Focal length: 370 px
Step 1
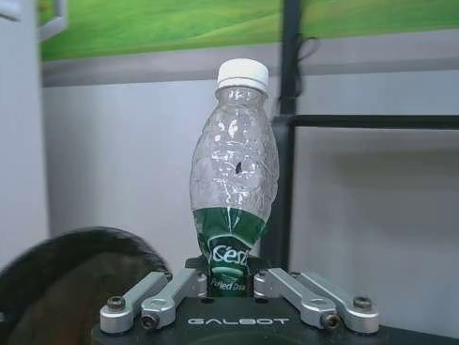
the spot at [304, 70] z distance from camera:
936mm
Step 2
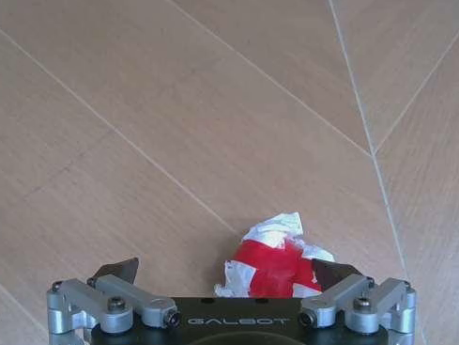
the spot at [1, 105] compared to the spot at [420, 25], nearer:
the spot at [1, 105]
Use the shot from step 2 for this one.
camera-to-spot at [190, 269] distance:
274mm
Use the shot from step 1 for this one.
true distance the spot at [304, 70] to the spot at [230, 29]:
228mm
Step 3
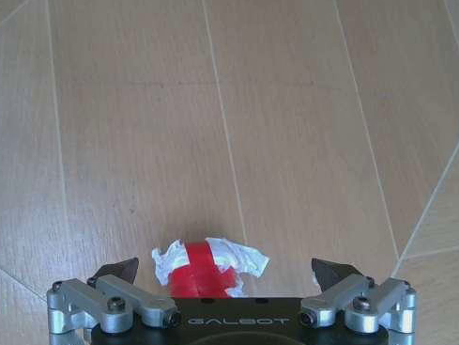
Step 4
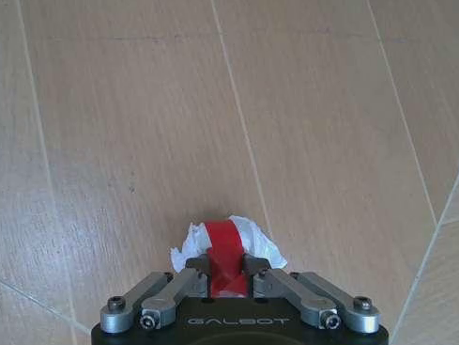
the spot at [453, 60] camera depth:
344mm
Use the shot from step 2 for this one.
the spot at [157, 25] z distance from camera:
356mm
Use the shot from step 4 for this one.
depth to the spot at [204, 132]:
271mm
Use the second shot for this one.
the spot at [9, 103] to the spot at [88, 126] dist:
68mm
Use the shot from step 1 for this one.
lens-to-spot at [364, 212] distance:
929mm
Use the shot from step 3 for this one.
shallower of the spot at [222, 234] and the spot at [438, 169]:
the spot at [222, 234]
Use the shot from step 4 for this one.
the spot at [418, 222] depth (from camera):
303mm
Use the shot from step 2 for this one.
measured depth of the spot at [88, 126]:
301mm
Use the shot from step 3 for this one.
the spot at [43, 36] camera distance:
308mm
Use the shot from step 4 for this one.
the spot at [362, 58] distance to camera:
318mm
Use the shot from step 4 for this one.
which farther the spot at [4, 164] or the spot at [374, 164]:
the spot at [374, 164]
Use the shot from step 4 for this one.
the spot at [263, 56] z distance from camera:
295mm
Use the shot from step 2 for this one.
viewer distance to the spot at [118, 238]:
272mm
